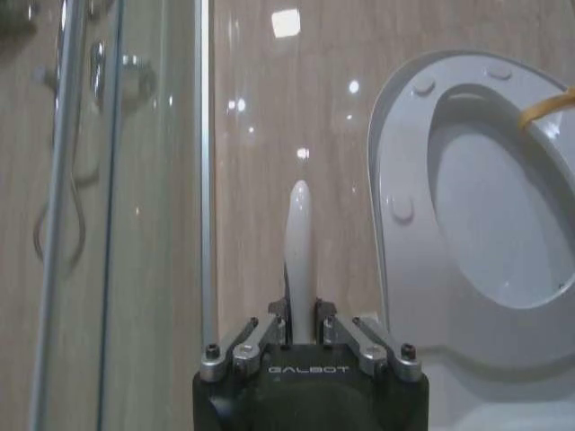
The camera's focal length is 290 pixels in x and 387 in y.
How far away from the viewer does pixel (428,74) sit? 53.5 cm.
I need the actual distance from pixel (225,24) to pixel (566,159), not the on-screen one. Straight line: 96.7 cm.
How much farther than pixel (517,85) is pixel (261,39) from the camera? Depth difference is 51.1 cm.
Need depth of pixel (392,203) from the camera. Depth: 45.9 cm.
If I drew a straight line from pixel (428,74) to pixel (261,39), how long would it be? Somewhere around 63.9 cm.
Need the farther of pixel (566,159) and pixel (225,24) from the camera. It's pixel (225,24).
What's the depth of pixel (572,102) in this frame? Roughly 45.3 cm.
